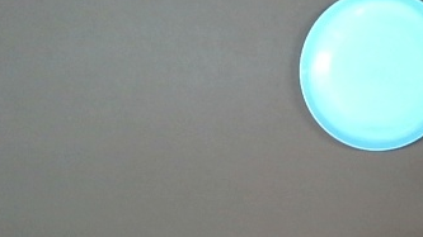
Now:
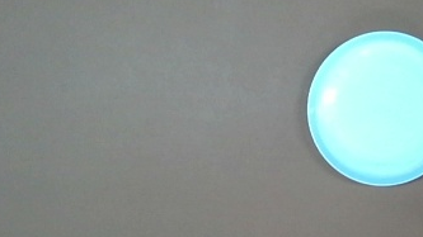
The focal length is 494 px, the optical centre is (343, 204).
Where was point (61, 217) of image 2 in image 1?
[52, 188]
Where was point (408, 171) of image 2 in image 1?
[404, 135]
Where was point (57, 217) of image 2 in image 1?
[49, 188]
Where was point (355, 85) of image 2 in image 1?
[348, 47]
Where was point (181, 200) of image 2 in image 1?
[173, 169]
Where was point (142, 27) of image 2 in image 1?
out of view
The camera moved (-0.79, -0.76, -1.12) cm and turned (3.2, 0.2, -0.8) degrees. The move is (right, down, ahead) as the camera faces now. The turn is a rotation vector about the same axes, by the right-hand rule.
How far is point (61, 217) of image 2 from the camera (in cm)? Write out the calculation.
Match in image 1: (52, 188)
Lens distortion: small
With the camera's turn undone = (52, 188) rotated by (-3.2, -0.2, 0.8) degrees = (50, 212)
Parallax in x = 50 - 61 = -11 px
Pixels from centre = 50 - 343 = -293 px
Depth = (focal length · move right - pixels from centre · move ahead) / parallax = (494 · (-0.79) - (-293) · (-1.12)) / (-11) = (-390.26 - 328.16) / (-11) = -718.42 / (-11) = 65.3 cm
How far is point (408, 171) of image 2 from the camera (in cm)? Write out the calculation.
Match in image 1: (404, 135)
Lens distortion: small
With the camera's turn undone = (404, 135) rotated by (-3.2, -0.2, 0.8) degrees = (403, 164)
Parallax in y = 164 - 171 = -7 px, too small to triangulate
Estimated depth ≈ 61.7 cm
